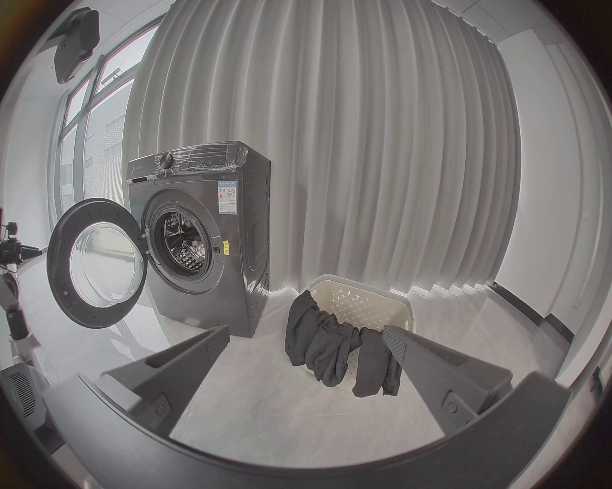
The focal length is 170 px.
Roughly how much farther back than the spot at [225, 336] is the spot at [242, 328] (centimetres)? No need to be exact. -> Roughly 58 cm.
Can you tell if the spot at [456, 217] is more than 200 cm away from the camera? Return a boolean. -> False
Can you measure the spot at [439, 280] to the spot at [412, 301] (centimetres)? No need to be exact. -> Roughly 36 cm in a straight line.
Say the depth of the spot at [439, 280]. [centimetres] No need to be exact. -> I'd say 114 cm.
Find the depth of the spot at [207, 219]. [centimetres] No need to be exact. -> Depth: 53 cm.
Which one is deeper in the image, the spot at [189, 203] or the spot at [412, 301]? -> The spot at [412, 301] is further.
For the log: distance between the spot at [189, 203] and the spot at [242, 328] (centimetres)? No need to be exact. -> 57 cm
